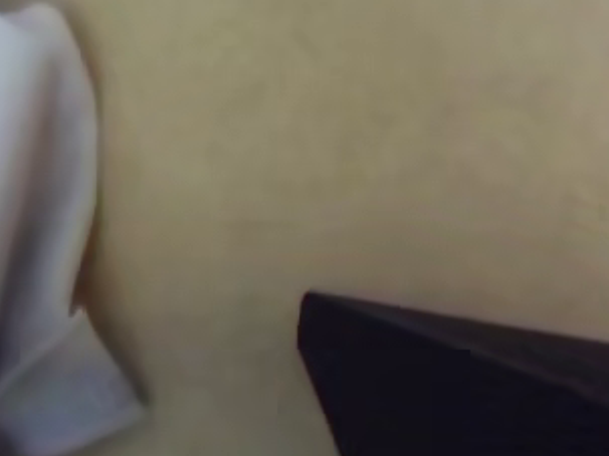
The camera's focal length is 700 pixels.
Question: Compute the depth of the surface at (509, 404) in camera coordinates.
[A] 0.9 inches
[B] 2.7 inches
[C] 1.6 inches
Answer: [B]

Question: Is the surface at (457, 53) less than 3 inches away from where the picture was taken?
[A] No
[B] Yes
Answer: [A]

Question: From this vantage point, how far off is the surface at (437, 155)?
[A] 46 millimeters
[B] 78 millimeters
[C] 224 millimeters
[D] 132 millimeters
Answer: [D]

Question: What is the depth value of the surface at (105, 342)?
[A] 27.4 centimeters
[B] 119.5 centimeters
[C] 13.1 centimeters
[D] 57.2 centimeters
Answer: [C]

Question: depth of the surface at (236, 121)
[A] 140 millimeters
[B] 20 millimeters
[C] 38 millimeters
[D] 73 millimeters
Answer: [A]

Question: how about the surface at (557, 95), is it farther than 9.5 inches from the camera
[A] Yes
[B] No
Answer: [B]

